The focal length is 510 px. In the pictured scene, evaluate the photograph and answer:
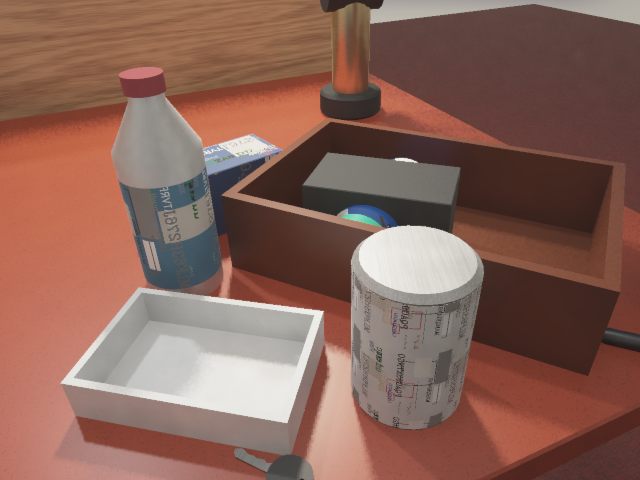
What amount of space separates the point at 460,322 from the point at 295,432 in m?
0.124

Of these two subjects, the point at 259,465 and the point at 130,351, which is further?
the point at 130,351

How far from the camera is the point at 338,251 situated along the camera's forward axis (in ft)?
1.316

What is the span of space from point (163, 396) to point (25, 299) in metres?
0.211

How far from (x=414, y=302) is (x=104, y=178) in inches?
19.67

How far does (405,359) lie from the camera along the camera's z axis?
0.284m

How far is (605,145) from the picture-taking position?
8.178 feet

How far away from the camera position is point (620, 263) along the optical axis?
33.6 centimetres

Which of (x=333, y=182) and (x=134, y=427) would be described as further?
(x=333, y=182)

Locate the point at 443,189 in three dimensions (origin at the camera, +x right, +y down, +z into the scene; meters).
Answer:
(0.103, -0.042, 0.425)

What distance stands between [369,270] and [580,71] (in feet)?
12.767

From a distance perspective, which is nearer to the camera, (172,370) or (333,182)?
(172,370)

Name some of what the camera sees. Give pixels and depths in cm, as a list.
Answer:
- tray (202, 367): 36.6 cm

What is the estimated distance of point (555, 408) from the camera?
332 mm

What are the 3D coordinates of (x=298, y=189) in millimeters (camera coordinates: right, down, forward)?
(-23, -53, 534)

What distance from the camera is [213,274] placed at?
1.430 ft

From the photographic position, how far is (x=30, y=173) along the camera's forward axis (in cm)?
65.1

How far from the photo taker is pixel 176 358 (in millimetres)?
374
